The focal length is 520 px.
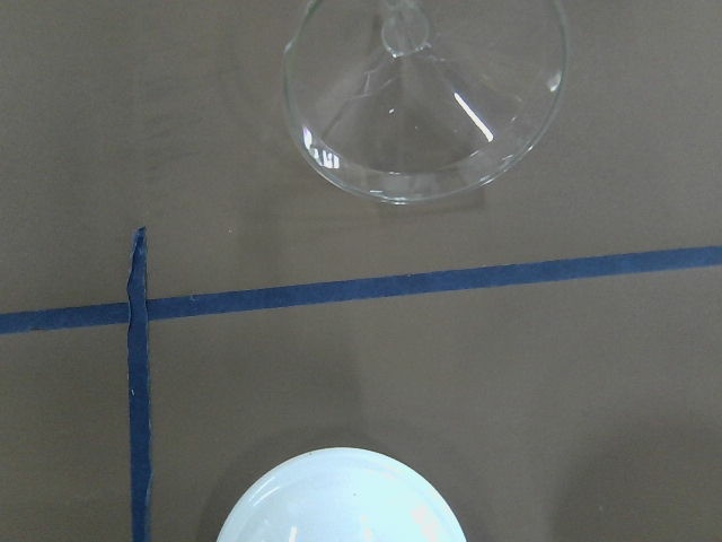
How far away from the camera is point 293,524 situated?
0.720 feet

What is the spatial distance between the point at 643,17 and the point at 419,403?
232 millimetres

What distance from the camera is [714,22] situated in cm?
27.4

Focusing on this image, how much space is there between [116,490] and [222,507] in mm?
48

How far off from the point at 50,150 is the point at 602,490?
309 millimetres

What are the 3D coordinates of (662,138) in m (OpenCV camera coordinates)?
(0.152, -0.068, 0.263)

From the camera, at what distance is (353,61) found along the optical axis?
0.884 feet

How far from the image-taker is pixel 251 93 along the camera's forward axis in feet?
0.87

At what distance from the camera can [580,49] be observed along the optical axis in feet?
0.89

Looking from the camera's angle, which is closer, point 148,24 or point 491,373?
point 491,373

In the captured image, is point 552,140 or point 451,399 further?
point 552,140

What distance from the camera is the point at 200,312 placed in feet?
0.81

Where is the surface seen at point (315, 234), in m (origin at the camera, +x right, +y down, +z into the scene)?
(-0.022, -0.019, 0.253)

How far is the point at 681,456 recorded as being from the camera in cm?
23.8

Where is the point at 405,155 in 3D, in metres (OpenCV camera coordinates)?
(0.022, -0.059, 0.260)

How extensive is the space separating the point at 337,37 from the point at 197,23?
0.07 metres

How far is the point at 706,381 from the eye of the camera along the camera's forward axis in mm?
244

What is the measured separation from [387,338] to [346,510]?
7.6cm

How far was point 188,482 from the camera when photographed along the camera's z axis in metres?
0.23

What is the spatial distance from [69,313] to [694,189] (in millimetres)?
308

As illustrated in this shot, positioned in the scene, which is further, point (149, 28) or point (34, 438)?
point (149, 28)
